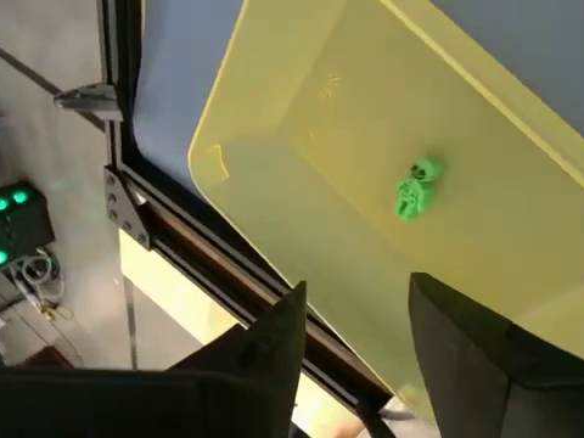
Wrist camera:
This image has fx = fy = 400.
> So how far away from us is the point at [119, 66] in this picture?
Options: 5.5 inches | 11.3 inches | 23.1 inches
11.3 inches
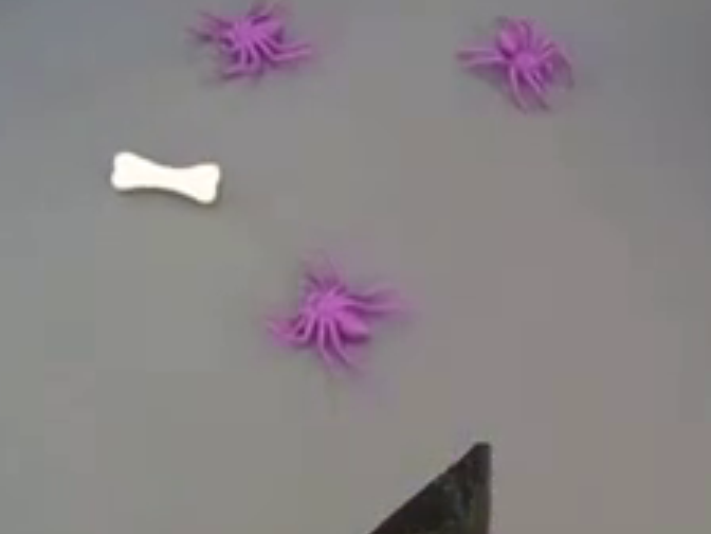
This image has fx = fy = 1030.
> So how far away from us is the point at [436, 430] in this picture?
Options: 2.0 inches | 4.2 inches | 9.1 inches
9.1 inches
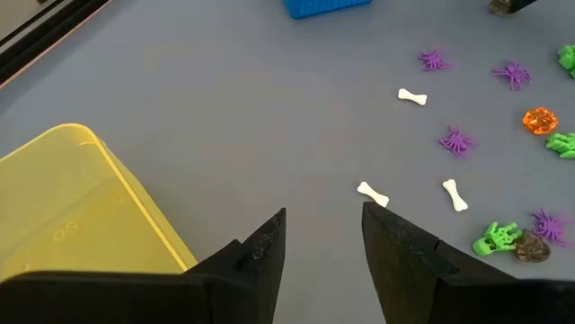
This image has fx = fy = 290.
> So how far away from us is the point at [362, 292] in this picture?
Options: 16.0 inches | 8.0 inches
8.0 inches
